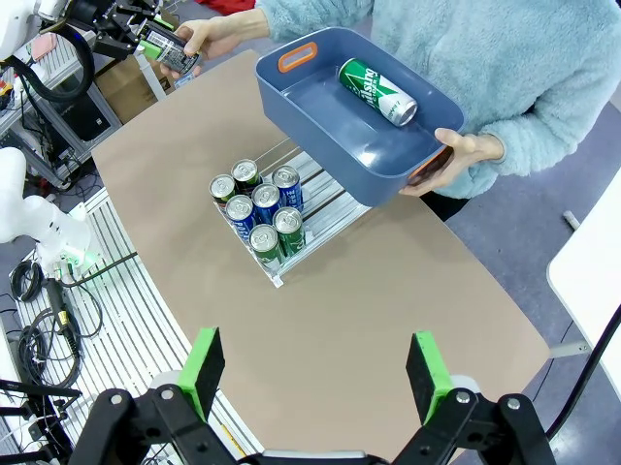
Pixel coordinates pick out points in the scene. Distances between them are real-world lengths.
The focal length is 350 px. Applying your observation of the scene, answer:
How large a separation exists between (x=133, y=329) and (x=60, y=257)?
12.32 inches

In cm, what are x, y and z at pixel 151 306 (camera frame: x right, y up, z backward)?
(-41.5, -17.5, -84.5)

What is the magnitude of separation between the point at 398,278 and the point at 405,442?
13.34 inches

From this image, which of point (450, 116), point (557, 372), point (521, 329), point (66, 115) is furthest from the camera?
point (66, 115)

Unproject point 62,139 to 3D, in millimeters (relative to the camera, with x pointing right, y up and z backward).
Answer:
(-1496, 612, -1682)

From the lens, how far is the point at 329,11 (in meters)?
0.585

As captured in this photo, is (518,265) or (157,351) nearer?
(157,351)

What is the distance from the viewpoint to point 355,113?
0.543 metres

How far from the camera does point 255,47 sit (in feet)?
7.141

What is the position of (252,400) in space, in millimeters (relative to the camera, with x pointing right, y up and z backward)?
(-112, -317, -634)

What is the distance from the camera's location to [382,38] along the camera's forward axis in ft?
2.050

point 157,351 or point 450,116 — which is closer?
point 450,116

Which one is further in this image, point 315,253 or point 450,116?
point 315,253

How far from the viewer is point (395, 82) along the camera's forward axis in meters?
0.510

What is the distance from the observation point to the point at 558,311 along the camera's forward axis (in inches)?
59.67

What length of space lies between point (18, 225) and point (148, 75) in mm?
1417

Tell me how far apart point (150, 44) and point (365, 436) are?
2.539ft

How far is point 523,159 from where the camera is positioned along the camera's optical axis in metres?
0.505

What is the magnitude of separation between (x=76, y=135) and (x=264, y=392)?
1.879 metres

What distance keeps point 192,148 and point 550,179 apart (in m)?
2.017

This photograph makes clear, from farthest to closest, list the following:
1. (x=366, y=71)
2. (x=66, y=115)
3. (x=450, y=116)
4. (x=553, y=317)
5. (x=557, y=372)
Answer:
(x=66, y=115)
(x=553, y=317)
(x=557, y=372)
(x=366, y=71)
(x=450, y=116)

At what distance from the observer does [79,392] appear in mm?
703

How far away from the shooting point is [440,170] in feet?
1.634
